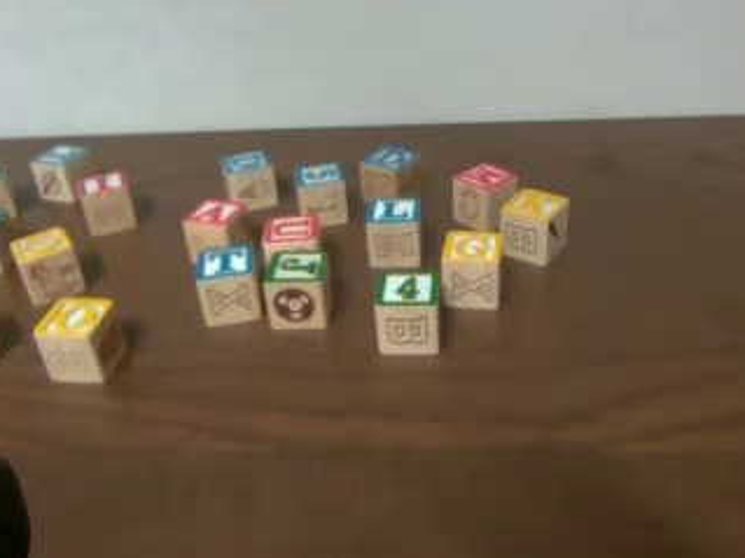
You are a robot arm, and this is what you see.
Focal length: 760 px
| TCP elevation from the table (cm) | 16.7 |
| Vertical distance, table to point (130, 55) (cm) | 6.6 |
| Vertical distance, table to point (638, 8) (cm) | 8.7 |
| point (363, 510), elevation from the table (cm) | 0.0 |
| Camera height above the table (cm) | 24.6 |
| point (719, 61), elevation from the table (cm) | 4.4 |
